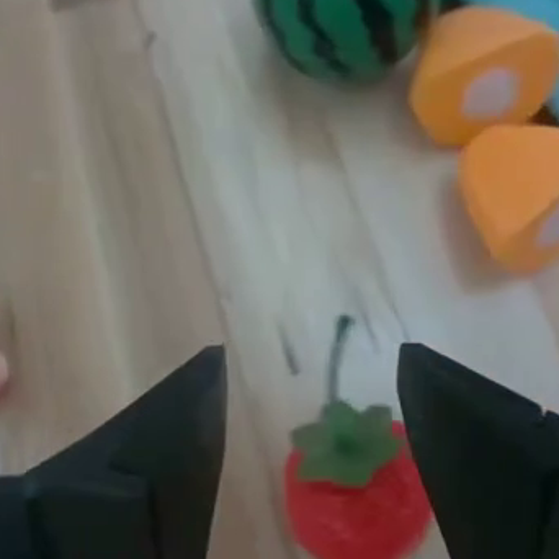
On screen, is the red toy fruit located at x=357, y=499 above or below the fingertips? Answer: Below
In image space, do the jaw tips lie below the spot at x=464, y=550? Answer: No
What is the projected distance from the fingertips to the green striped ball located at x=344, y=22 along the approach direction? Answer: 7.7 centimetres
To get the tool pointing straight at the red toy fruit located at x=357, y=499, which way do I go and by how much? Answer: 1.1 centimetres right, then 3.6 centimetres down
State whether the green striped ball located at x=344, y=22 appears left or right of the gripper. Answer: Right
